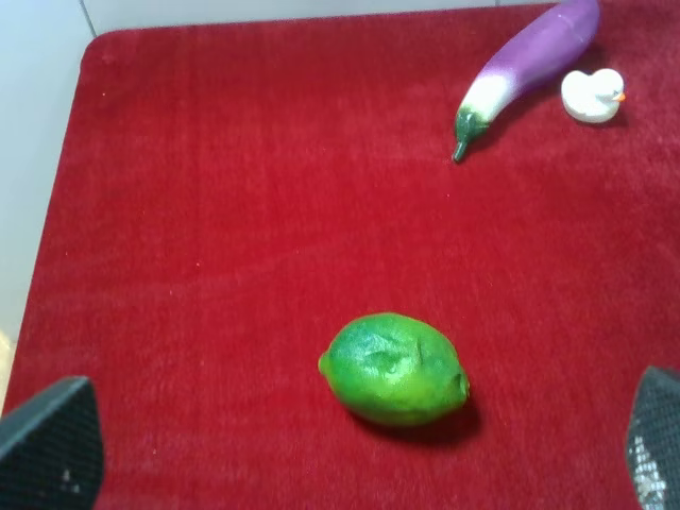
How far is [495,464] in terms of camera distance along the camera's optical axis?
38.1 centimetres

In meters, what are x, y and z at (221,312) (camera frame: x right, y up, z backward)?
(-0.081, -0.042, -0.444)

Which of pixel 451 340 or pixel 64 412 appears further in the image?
pixel 451 340

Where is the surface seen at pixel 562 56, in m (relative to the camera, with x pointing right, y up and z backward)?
(0.190, 0.166, -0.555)

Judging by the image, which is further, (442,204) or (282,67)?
(282,67)

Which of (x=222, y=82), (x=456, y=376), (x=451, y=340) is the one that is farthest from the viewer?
(x=222, y=82)

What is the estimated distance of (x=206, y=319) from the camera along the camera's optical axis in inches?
17.36

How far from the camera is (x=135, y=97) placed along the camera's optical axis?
22.67 inches

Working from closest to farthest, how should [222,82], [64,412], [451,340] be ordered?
[64,412]
[451,340]
[222,82]

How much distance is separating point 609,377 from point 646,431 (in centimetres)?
33.4

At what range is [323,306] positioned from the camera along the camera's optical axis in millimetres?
445

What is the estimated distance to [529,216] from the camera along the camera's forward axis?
19.31 inches

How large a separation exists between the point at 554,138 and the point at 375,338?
0.274 m

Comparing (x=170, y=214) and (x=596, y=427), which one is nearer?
(x=596, y=427)

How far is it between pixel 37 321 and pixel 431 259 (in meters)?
0.276

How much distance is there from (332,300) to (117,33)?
1.213 ft

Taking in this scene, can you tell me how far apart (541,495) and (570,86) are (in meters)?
0.327

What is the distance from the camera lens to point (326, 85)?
0.581 meters

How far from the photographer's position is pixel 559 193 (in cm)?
50.3

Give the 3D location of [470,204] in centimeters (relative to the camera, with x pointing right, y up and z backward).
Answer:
(10.1, 3.6, -49.8)

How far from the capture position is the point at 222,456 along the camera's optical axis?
0.386 m

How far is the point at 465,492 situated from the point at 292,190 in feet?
0.835

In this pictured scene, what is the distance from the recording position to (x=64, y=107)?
61.6 cm
